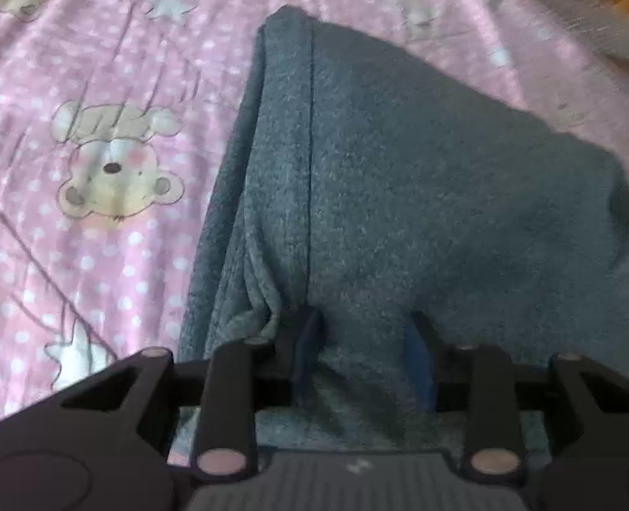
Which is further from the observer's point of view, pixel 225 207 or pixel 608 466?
pixel 225 207

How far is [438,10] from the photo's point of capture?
0.322 metres

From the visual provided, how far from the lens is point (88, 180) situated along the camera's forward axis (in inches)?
6.49

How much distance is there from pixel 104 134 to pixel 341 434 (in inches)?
5.82

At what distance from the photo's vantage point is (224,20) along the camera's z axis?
8.81 inches

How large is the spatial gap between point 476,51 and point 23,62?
31.6 centimetres

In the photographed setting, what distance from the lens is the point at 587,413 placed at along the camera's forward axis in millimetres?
67

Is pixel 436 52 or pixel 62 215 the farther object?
pixel 436 52

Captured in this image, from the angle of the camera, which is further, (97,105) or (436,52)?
(436,52)

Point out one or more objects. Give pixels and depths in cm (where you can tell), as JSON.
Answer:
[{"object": "grey knit garment", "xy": [419, 184]}, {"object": "pink bedsheet", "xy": [49, 48], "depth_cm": 17.3}]

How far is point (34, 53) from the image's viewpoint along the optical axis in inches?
6.66

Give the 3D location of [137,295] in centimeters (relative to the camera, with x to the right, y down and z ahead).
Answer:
(-6.5, 1.5, 16.0)

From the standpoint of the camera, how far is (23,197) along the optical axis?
0.151m

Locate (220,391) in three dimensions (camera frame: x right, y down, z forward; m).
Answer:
(-0.018, 0.025, 0.083)

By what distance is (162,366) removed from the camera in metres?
0.091

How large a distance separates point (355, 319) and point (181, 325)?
0.207 ft

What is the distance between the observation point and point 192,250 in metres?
0.175

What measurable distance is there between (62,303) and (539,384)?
0.490ft
